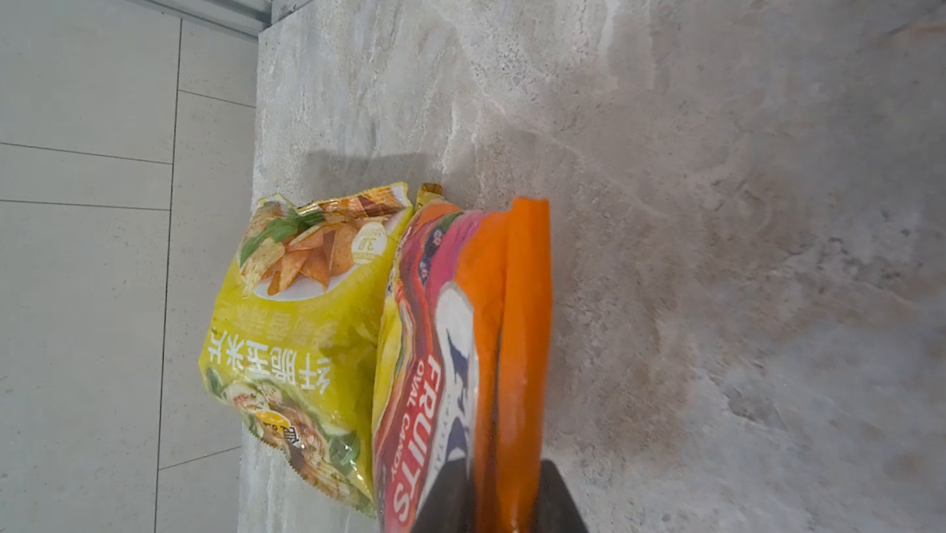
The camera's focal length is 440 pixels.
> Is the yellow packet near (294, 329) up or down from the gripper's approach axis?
down
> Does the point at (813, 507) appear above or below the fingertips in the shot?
below
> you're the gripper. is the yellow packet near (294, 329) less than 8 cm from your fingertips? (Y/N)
N
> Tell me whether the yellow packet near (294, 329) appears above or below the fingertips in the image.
above
